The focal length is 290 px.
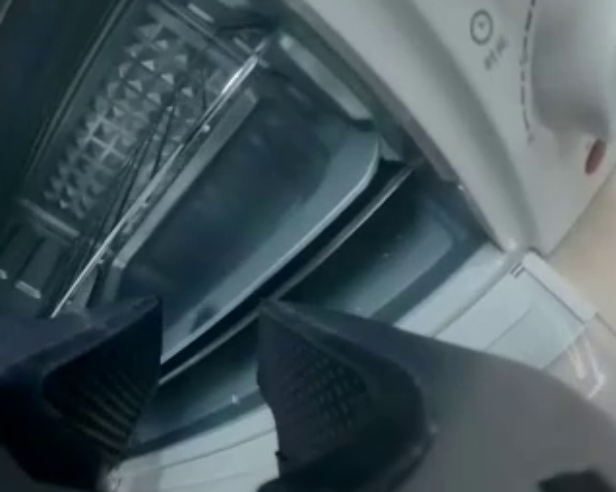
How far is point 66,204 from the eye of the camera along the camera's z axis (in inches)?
10.62

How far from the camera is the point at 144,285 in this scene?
0.32m

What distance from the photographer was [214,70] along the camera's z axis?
0.23 metres

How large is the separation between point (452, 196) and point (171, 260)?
0.29 m

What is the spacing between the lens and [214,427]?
0.17m

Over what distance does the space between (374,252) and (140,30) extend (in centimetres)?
26.7

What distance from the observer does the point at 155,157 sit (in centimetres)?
26.9

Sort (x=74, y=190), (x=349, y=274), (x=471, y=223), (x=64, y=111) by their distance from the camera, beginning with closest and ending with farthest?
(x=471, y=223)
(x=349, y=274)
(x=64, y=111)
(x=74, y=190)

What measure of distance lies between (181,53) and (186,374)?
0.27 m

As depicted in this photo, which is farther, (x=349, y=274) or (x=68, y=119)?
(x=68, y=119)

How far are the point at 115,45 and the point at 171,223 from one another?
20.1 cm

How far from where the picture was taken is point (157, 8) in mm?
180

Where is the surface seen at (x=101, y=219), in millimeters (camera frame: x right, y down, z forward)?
(-244, -20, 295)

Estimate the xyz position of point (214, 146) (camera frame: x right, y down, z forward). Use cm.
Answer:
(-9.0, -9.7, 26.6)

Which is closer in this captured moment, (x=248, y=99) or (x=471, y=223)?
(x=471, y=223)

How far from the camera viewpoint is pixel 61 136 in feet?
0.72

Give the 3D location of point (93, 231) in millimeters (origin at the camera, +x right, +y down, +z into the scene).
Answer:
(-259, -5, 300)

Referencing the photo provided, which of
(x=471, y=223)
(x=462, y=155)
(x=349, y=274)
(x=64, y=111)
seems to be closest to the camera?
(x=462, y=155)

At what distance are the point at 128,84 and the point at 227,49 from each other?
106 millimetres

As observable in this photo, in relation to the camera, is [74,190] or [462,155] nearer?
[462,155]

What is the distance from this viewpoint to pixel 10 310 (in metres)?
0.19

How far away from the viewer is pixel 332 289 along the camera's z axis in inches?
6.21

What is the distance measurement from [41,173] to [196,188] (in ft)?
0.63
